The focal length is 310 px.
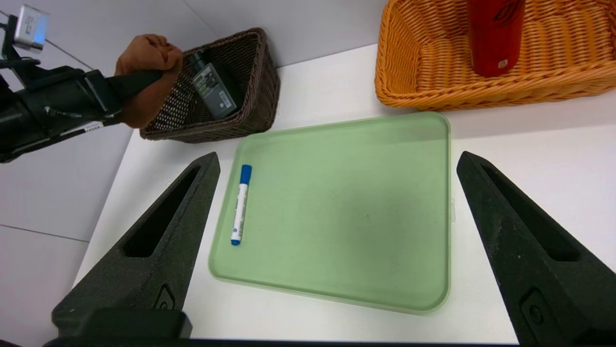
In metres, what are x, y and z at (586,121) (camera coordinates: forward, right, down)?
(0.359, 0.320, -0.063)

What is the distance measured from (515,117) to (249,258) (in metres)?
0.43

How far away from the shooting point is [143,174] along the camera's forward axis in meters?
0.76

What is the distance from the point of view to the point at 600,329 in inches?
2.38

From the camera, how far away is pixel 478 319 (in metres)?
0.33

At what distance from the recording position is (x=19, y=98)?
12.97 inches

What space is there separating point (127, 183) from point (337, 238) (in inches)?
23.31

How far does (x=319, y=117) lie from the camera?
554 mm

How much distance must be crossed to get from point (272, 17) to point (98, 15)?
0.35m

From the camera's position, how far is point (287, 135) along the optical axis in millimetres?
571

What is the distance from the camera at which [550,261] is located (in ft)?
0.23

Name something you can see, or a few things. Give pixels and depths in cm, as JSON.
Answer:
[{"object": "brown basket", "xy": [214, 91], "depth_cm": 60.2}]

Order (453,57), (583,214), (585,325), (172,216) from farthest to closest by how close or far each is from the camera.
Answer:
(453,57) > (583,214) > (172,216) > (585,325)

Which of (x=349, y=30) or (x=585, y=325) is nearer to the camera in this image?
(x=585, y=325)

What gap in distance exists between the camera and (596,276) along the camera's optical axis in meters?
0.07

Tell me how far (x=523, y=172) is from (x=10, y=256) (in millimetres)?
929

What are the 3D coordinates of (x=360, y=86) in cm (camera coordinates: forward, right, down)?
(53.9, 8.6, -15.5)

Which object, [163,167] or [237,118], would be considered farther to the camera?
[163,167]
